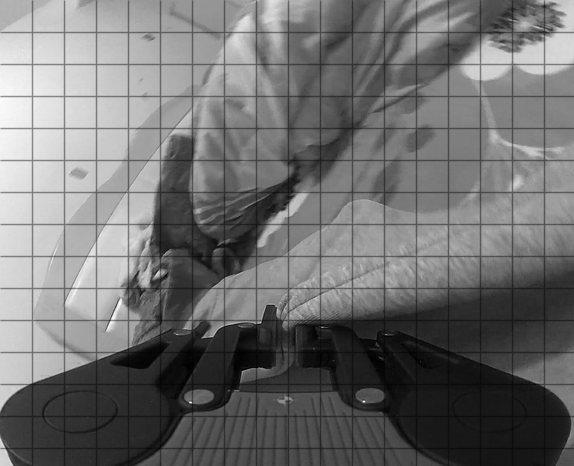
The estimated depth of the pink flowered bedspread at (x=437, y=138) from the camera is 0.291 meters.
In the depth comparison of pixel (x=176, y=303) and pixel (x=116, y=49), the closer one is pixel (x=176, y=303).
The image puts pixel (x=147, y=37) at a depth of 1.526 meters.
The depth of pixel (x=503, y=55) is 0.231 meters.
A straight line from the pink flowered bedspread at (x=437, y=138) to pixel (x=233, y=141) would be 0.338 meters long.
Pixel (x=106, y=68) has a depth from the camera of 1.291 meters.
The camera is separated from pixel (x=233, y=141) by 0.494 meters.
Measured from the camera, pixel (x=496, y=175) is 0.196 meters away.
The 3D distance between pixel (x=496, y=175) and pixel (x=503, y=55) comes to 0.191 meters.
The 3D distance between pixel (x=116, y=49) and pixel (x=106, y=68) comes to 0.211 meters.
